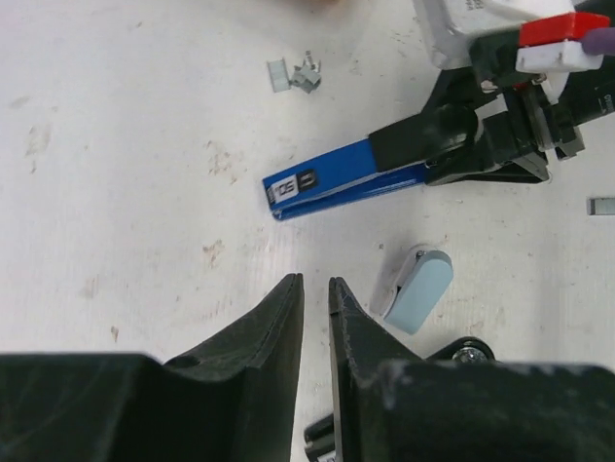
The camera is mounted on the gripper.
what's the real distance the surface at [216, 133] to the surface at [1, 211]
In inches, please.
The surface at [1, 211] lies at a distance from the surface at [216, 133] of about 6.9 in.
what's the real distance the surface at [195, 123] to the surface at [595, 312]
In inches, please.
The surface at [595, 312] lies at a distance from the surface at [195, 123] of about 13.4 in.
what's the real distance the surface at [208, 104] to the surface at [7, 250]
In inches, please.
The surface at [7, 250] lies at a distance from the surface at [208, 104] of about 7.4 in.
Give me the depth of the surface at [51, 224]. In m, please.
From the viewpoint of this photo, the surface at [51, 224] is 0.330 m away.
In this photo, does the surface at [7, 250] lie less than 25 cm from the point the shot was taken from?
No
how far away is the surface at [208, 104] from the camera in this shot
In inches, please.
Measured from the camera, the surface at [208, 104] is 13.0 in away.
